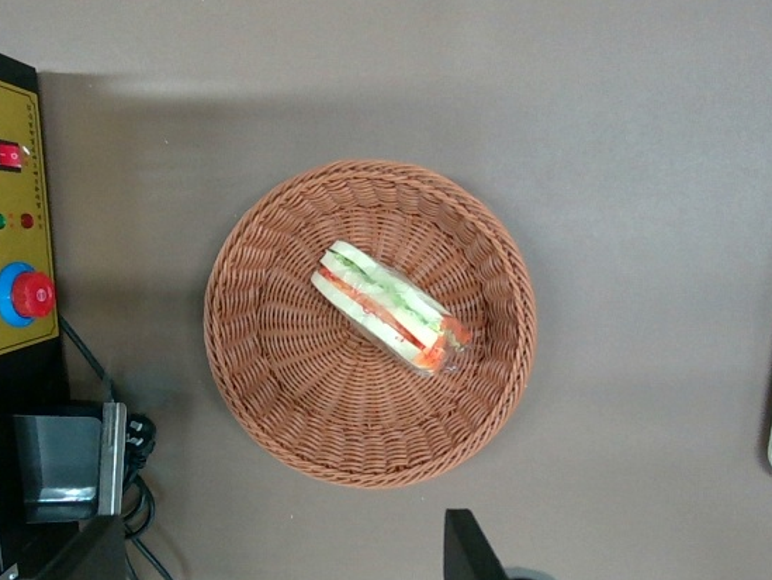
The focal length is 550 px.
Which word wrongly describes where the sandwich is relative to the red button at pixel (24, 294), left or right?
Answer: Left
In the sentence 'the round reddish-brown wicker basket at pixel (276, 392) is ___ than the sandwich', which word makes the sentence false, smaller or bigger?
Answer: Smaller
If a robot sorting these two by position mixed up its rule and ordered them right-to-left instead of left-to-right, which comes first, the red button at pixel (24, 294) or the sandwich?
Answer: The sandwich
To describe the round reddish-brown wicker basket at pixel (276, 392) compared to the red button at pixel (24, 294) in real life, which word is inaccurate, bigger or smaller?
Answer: Smaller
